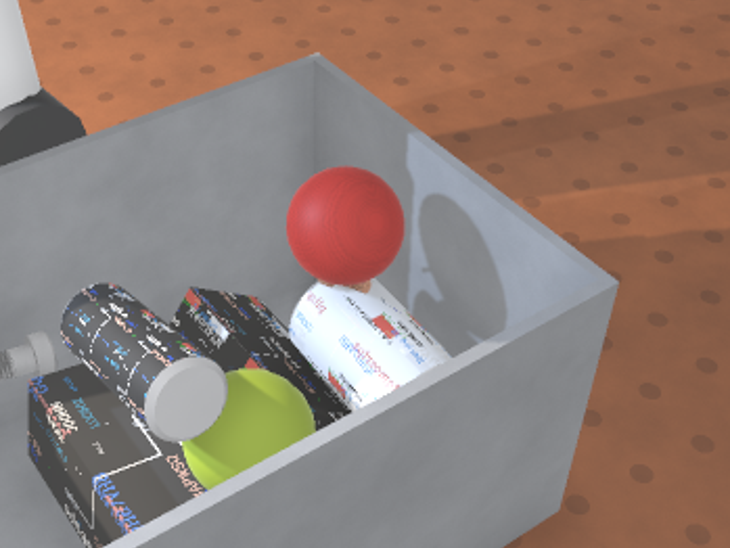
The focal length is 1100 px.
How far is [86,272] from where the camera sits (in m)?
0.777

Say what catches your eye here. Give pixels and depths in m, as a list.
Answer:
- can (362,341): 0.719 m
- bolt (19,360): 0.733 m

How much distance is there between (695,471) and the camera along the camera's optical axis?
2.663 ft

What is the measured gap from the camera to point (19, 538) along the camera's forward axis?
29.16 inches

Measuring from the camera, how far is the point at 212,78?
1.175 metres

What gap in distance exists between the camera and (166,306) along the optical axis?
0.849 metres

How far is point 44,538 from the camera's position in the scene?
742 mm

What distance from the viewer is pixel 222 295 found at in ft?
2.665

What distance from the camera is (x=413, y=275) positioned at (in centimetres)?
80.2

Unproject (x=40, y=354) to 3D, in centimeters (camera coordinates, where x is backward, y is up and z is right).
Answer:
(-73.4, -5.4, -21.9)

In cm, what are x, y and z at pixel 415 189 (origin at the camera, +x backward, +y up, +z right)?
(-75.4, 5.8, 3.4)
